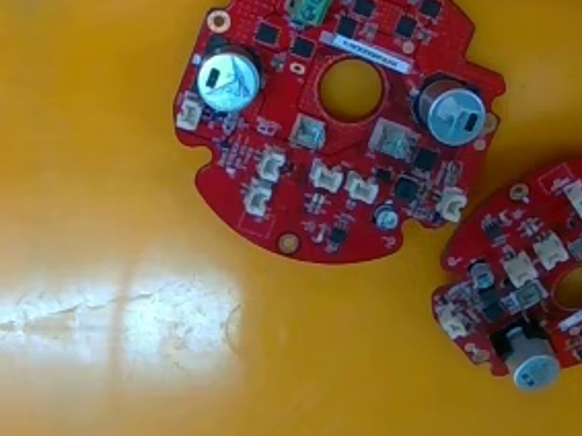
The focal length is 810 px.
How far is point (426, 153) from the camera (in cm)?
23.8
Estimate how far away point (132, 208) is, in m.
0.248
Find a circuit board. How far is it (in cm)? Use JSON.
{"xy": [251, 87], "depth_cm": 21.9}
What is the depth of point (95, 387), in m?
0.273
